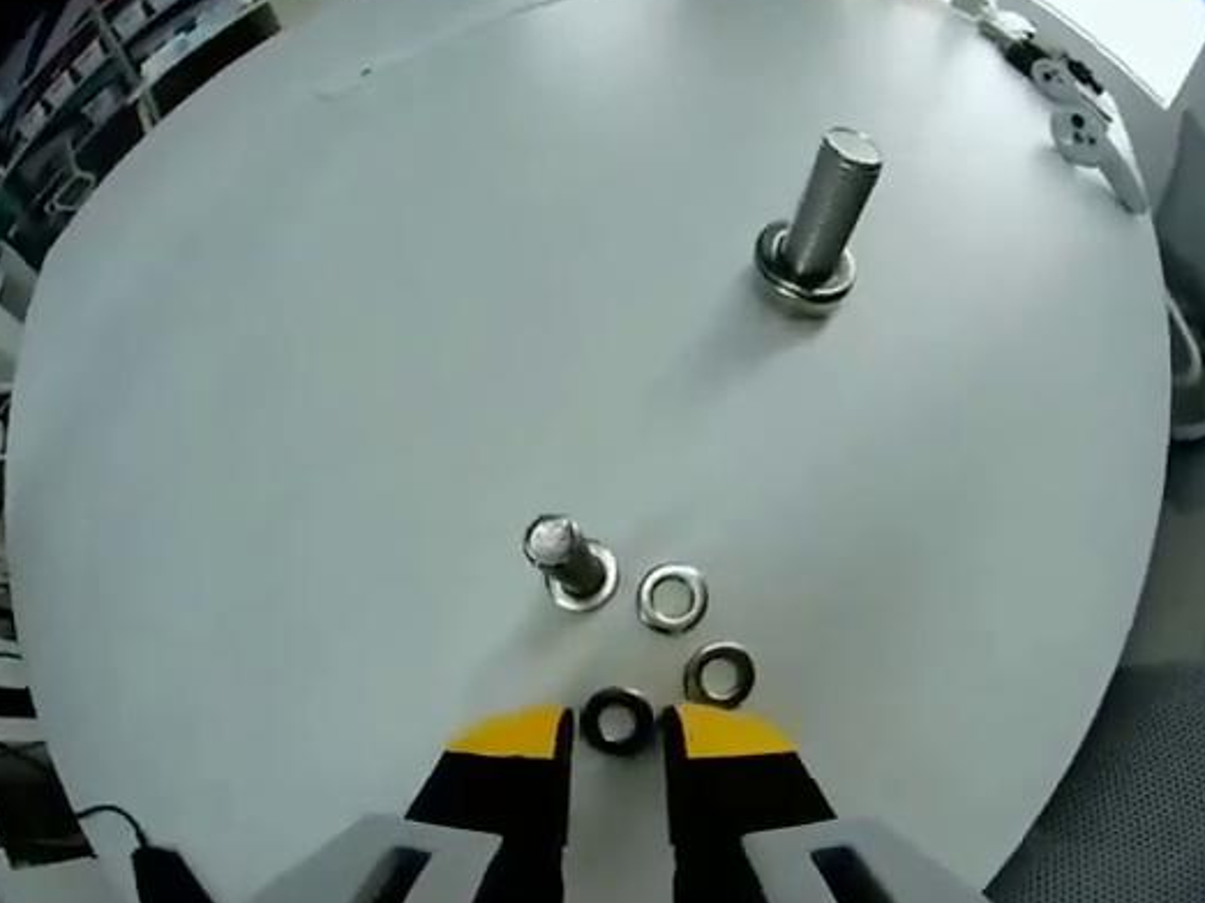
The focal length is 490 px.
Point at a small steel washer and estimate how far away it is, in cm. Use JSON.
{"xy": [668, 573], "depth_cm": 13.0}
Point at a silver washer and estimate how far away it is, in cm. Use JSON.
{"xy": [562, 596], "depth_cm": 12.9}
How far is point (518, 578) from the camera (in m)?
0.133
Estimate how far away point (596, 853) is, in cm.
11.1
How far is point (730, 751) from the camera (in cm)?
8.1
